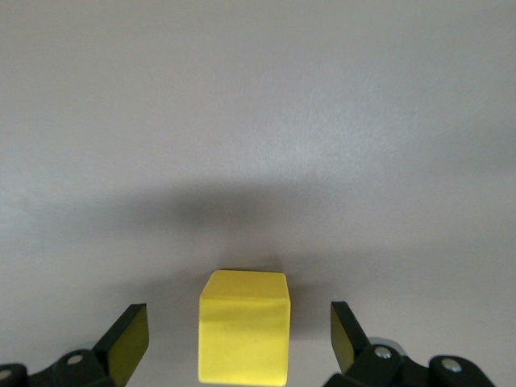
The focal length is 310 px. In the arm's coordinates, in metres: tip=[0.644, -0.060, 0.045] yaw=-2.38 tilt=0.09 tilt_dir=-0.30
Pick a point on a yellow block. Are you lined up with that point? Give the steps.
Yellow block: pixel (243, 326)
Going straight down, the gripper lands at: (239, 308)
Offset right in the picture: about 0.002 m
Offset up in the picture: about -0.010 m
Picture right, in the arm's axes = (cos(yaw), sin(yaw)) = (cos(-2.38), sin(-2.38)) = (-0.724, -0.690)
Picture up, in the arm's axes = (-sin(yaw), cos(yaw)) = (0.690, -0.724)
Move = offset right * picture right + offset up * picture up = 0.002 * (-0.724, -0.690) + (-0.010) * (0.690, -0.724) = (-0.008, 0.006) m
Goal = tip + move = (0.644, -0.060) + (-0.008, 0.006) = (0.636, -0.054) m
Distance to move = sqrt((-0.008)^2 + 0.006^2) = 0.010 m
Lined up (within 0.02 m)? 0.010 < 0.02, so yes
